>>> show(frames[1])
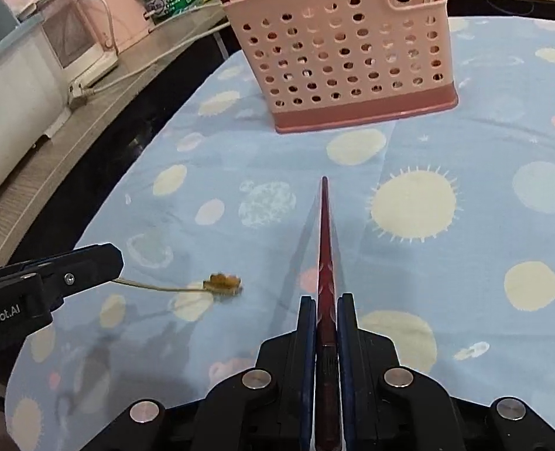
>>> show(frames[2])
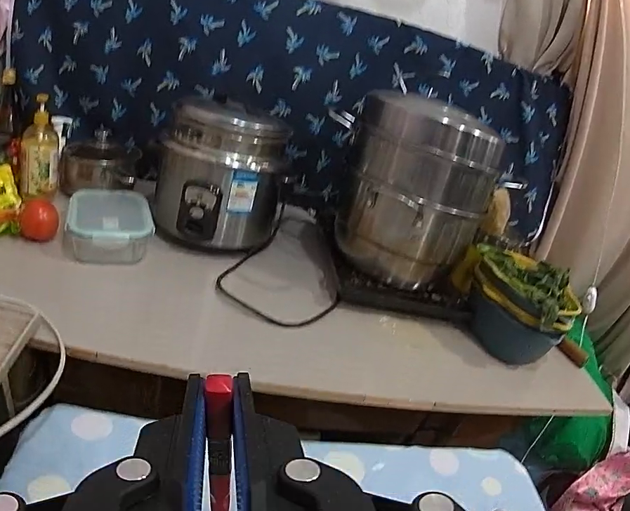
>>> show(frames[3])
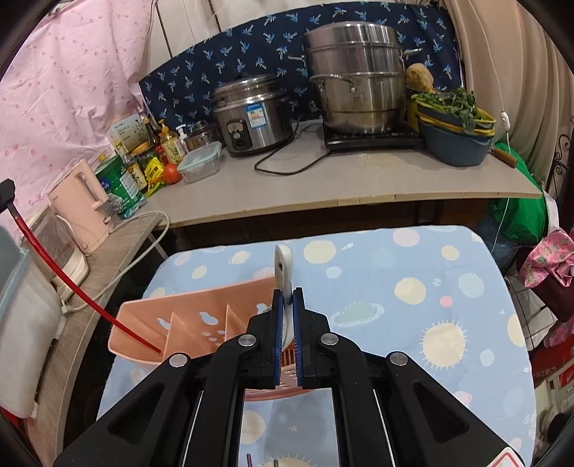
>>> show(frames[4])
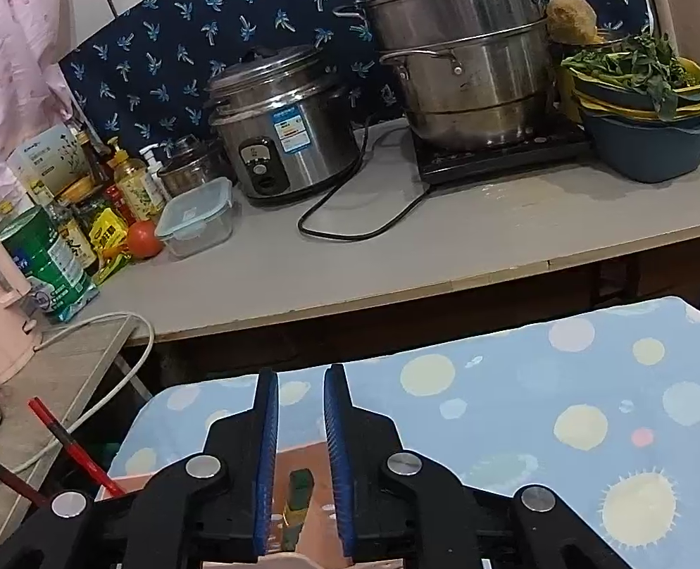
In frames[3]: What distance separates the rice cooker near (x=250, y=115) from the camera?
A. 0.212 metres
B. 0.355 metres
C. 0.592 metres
C.
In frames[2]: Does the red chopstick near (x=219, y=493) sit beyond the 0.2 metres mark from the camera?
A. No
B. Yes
A.
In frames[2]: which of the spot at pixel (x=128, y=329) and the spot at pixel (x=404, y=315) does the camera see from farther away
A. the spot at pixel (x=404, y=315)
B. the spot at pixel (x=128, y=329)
A.
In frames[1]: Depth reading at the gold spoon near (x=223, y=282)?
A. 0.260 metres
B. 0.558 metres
A.
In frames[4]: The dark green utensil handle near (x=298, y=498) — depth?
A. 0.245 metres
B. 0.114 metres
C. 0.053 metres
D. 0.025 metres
A.
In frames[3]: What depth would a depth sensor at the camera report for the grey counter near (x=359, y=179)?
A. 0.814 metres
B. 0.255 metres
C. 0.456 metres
C.
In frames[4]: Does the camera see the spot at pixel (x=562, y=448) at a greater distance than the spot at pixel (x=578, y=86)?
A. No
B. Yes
A.
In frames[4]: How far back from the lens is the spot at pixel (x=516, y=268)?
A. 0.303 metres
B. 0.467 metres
B.
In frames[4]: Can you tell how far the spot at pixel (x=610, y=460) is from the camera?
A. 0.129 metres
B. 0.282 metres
B.
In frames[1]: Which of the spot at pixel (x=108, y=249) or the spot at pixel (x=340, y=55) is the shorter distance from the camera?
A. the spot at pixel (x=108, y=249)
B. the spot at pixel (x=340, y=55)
A.
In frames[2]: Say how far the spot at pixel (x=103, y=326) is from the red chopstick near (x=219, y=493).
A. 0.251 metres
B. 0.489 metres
B.
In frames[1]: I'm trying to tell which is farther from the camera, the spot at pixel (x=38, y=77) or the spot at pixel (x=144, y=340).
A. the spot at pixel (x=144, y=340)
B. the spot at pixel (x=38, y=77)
B.
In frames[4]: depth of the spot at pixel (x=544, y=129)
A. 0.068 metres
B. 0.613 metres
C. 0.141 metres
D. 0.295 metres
B.
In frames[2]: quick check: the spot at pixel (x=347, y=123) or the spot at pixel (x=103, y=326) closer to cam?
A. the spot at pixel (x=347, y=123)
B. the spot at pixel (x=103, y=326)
B.
